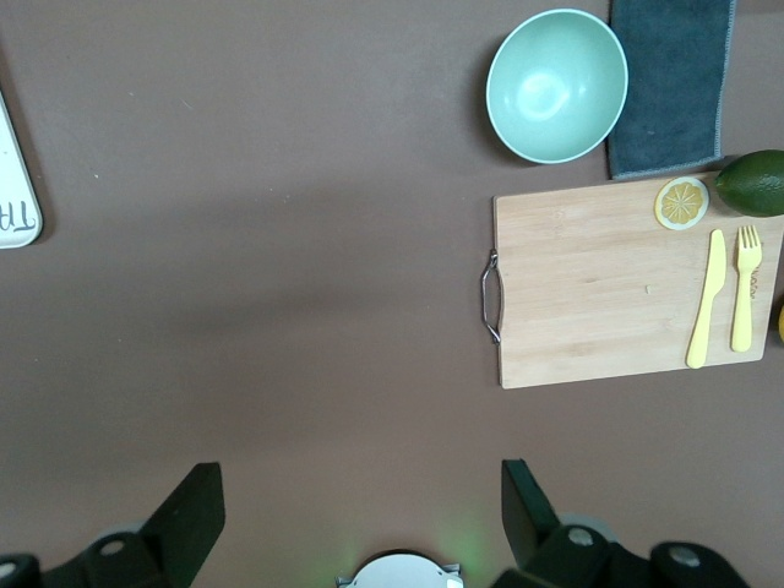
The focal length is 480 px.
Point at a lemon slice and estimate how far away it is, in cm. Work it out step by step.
Pixel: (681, 201)
Edge pixels: (654, 203), (707, 203)
Size in the image = 707 − 654 = 53 px
Real size ≈ 5.9 cm
Depth = focal length × real size ÷ size in the image = 480 × 5.9 ÷ 53 = 53.4 cm
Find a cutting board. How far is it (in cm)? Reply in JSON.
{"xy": [603, 284], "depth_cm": 54.7}
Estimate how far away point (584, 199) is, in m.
0.514
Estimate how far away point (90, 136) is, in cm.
48.5
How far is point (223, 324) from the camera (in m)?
0.557
